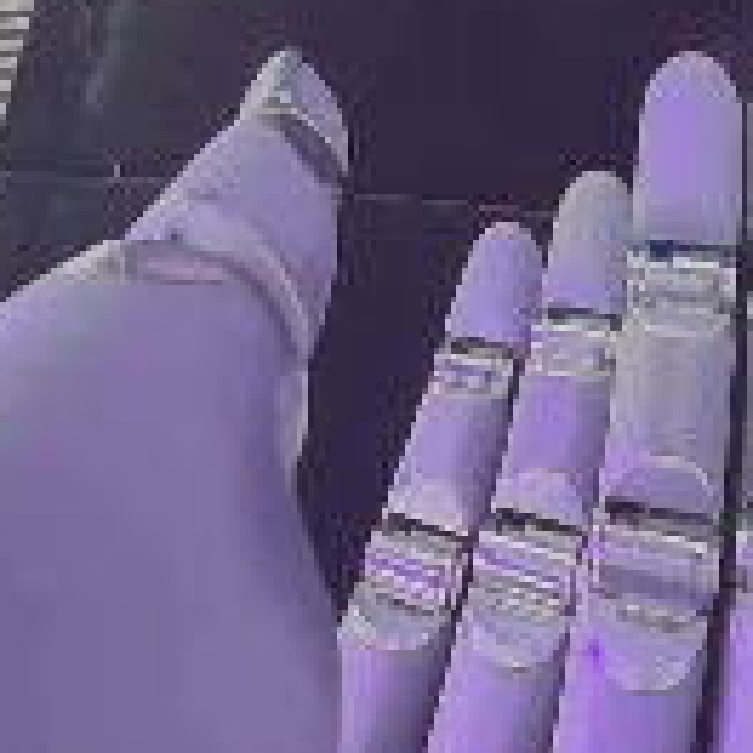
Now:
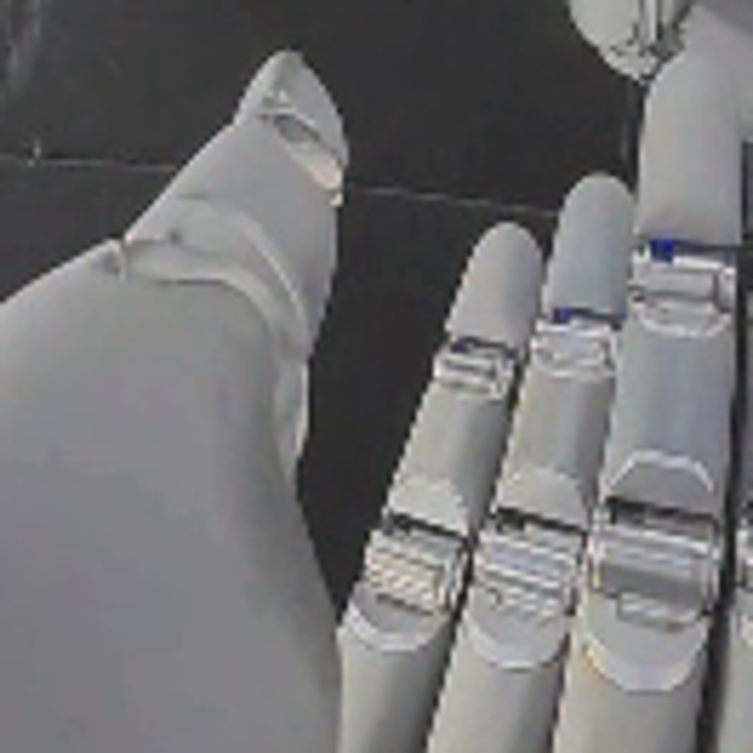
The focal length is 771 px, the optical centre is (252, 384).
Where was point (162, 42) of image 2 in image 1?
[245, 59]
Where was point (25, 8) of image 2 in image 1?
[105, 27]
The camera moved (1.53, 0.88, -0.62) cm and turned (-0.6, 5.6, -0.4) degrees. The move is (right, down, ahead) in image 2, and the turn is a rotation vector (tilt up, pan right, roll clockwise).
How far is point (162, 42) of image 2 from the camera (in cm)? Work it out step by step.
Match in image 1: (245, 59)
Lens distortion: too large to triangulate
Depth by eye ~ 93.0 cm
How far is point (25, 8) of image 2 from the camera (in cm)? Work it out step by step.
Match in image 1: (105, 27)
Lens distortion: too large to triangulate
Depth by eye ~ 104.0 cm
